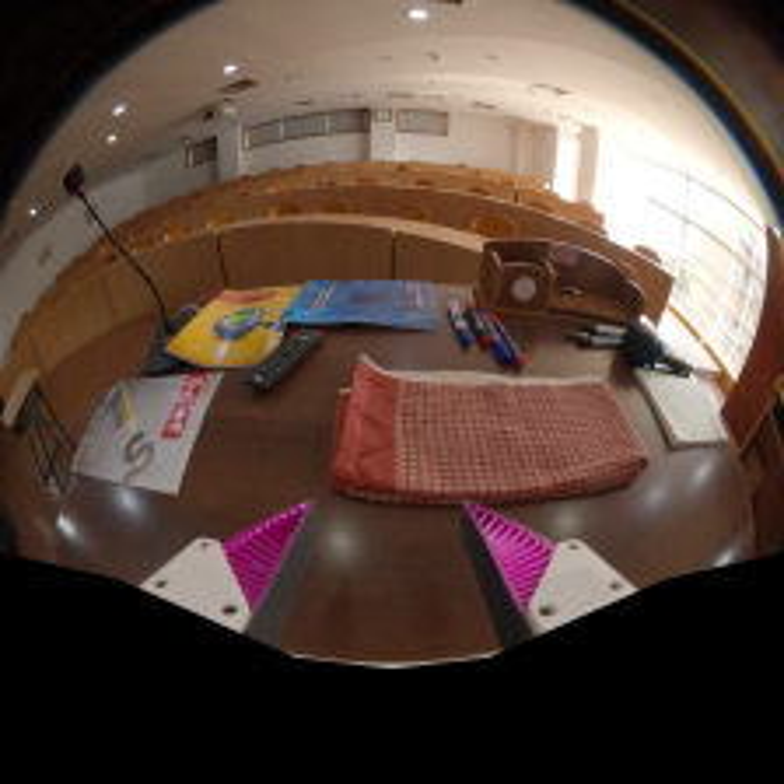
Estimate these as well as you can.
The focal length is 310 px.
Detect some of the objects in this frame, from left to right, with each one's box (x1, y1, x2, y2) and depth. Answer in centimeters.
black microphone: [63, 164, 192, 374], 41.6 cm
yellow magazine: [168, 287, 301, 368], 50.4 cm
black remote control: [245, 329, 322, 392], 44.2 cm
blue booklet: [280, 280, 441, 329], 56.3 cm
red checkered cloth: [329, 357, 648, 504], 32.3 cm
wooden chair: [396, 203, 430, 220], 222.9 cm
wooden chair: [469, 214, 518, 238], 219.4 cm
wooden desk organizer: [480, 238, 644, 326], 50.8 cm

